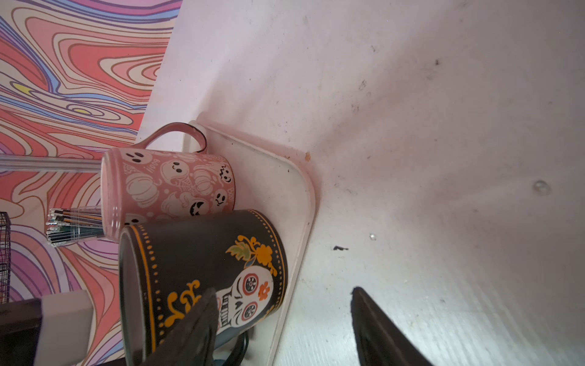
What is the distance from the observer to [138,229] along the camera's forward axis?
0.486 ft

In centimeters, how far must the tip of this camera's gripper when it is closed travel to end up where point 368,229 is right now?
7.8

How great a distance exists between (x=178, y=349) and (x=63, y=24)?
0.607 meters

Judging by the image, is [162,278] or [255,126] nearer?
[162,278]

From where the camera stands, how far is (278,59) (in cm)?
19.8

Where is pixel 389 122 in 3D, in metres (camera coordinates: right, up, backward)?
(0.069, 0.035, -0.129)

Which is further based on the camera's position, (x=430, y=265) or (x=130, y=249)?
(x=130, y=249)

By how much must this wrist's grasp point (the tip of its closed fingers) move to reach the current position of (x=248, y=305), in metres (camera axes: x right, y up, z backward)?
(-0.024, -0.040, -0.066)

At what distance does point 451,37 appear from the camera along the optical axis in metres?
0.108

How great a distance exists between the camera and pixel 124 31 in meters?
0.428

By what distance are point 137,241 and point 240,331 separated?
0.102 m

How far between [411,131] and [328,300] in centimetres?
12.8

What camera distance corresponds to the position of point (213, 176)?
23.0cm

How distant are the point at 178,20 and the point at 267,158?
0.366 metres

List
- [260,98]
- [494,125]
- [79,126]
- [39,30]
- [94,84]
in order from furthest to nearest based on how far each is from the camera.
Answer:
[79,126] → [94,84] → [39,30] → [260,98] → [494,125]

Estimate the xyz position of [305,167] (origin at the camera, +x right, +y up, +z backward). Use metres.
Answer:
(0.021, 0.012, -0.176)

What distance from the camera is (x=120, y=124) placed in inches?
25.54

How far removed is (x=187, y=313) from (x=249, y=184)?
0.516ft

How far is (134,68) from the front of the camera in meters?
0.501

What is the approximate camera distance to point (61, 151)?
2.237ft

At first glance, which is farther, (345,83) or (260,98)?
(260,98)

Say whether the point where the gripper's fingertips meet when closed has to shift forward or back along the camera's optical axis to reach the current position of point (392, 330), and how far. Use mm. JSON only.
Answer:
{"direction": "back", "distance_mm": 27}

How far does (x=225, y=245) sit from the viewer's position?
16.0 centimetres

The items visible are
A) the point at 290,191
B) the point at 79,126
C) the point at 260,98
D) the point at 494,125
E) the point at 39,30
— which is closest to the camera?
the point at 494,125

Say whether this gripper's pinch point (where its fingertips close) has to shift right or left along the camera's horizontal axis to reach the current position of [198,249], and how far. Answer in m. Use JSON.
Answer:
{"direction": "left", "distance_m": 0.059}

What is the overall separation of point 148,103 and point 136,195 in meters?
0.472

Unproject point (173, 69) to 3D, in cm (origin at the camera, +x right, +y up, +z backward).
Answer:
(-21.2, 20.9, -40.6)
